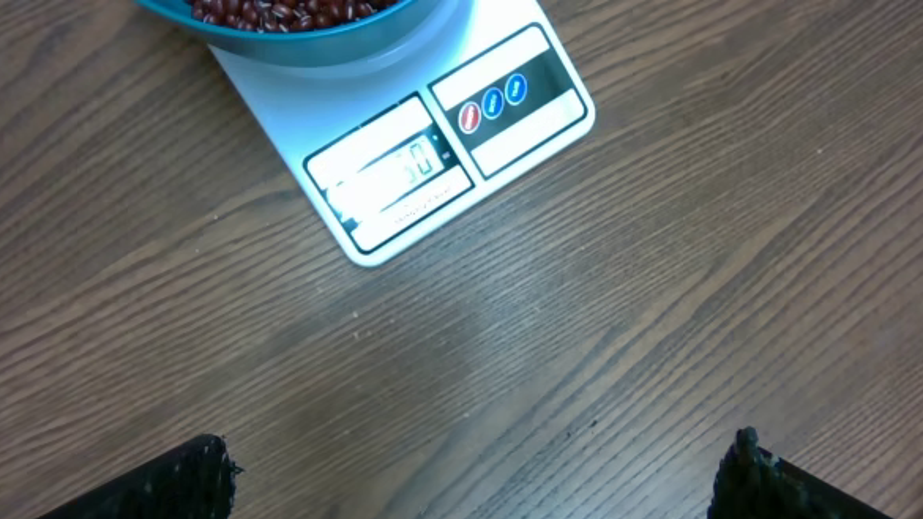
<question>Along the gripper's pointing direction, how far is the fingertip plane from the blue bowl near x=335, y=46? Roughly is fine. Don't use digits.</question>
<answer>One hundred fifty-three millimetres.</answer>
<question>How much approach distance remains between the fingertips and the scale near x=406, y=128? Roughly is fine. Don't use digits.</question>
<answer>One hundred ninety-five millimetres.</answer>
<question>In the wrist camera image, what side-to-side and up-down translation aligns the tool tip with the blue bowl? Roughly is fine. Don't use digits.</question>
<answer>Left by fifty-eight millimetres and up by sixty-eight millimetres.</answer>
